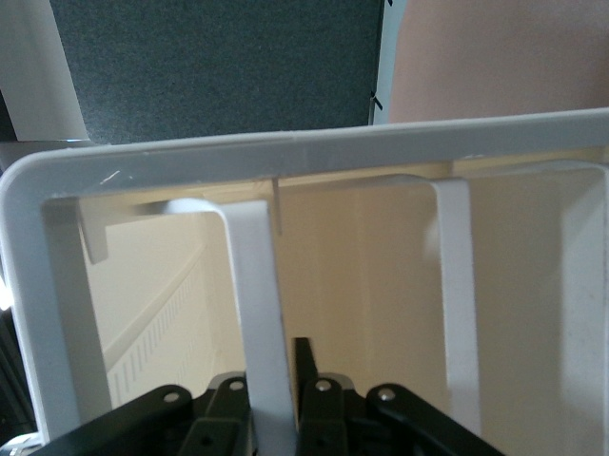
the spot at x=577, y=238 farther than the spot at x=4, y=194 by (millimetres): 56
camera distance difference the spot at x=461, y=212 vs the spot at x=47, y=299 (millimetres): 22
the spot at x=587, y=374 depth from viewpoint (millimetres): 159
the spot at x=11, y=267 distance to camera (millimetres): 102
the spot at x=367, y=377 z-depth (millimetres): 227
